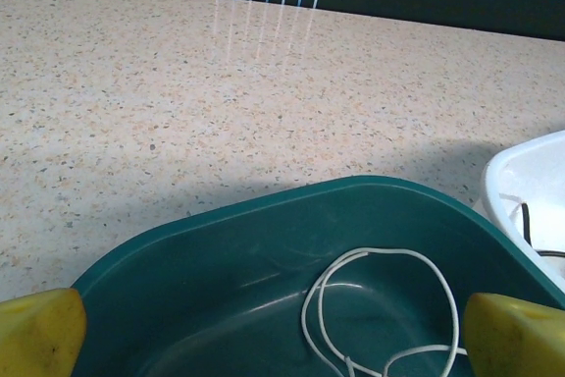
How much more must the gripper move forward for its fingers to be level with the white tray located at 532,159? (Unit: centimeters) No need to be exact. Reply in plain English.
12 centimetres in the pointing direction.

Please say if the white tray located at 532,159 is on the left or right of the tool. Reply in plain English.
Easy: right.

